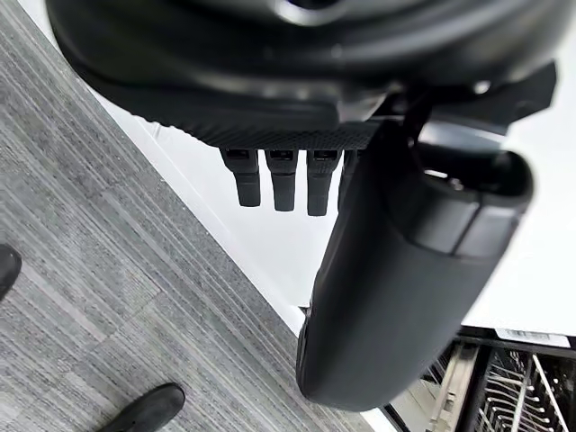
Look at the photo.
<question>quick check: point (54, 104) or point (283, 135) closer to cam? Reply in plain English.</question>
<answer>Pretty sure it's point (283, 135).</answer>
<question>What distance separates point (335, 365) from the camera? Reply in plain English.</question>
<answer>59 mm, roughly.</answer>
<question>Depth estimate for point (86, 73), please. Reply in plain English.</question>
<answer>49 mm or so.</answer>
